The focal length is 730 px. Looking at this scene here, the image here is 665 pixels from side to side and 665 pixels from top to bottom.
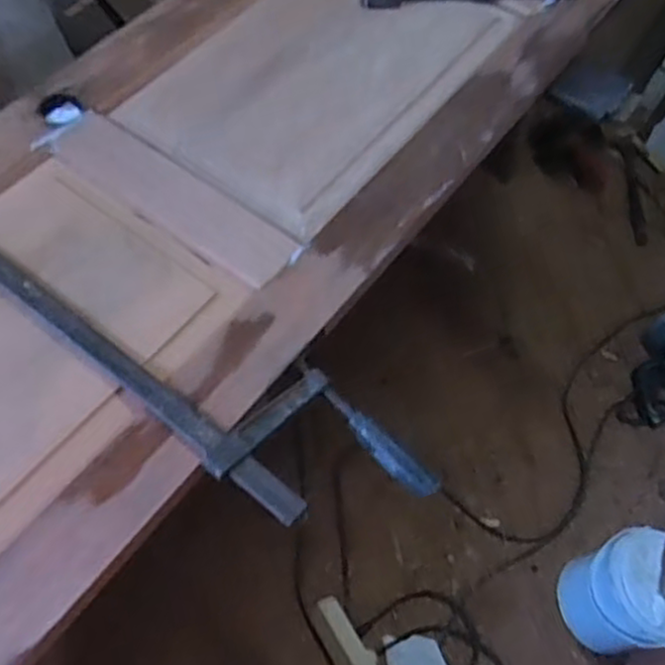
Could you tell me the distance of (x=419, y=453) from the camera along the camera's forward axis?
1.58m

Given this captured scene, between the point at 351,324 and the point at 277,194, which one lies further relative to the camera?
the point at 351,324

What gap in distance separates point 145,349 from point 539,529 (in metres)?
0.98

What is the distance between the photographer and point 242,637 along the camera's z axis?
133.5 cm

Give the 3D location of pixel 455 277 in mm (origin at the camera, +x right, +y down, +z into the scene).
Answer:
(293, -130, 1730)

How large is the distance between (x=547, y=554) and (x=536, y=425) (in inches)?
10.71

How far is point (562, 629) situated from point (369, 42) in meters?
1.08

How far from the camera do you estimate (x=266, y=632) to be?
1.35 meters

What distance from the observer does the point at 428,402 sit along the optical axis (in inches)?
63.66

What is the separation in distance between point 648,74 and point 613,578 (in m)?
1.49

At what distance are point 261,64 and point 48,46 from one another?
52.8 centimetres

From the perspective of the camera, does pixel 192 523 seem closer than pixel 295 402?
No

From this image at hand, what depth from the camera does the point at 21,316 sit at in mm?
814

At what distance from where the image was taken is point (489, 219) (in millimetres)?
1850

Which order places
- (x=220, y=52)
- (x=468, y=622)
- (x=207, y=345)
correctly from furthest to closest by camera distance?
(x=468, y=622)
(x=220, y=52)
(x=207, y=345)

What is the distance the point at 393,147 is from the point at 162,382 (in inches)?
16.86

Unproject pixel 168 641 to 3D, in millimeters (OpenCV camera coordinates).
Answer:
(-281, 531, 1293)

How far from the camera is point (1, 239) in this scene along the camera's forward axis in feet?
2.90

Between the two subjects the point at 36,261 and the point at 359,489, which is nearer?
the point at 36,261

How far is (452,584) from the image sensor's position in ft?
4.54

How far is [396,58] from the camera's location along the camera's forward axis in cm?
102.3

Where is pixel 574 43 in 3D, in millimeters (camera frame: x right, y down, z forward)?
(369, -442, 1084)

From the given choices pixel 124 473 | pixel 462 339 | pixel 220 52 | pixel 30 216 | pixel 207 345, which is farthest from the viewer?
pixel 462 339
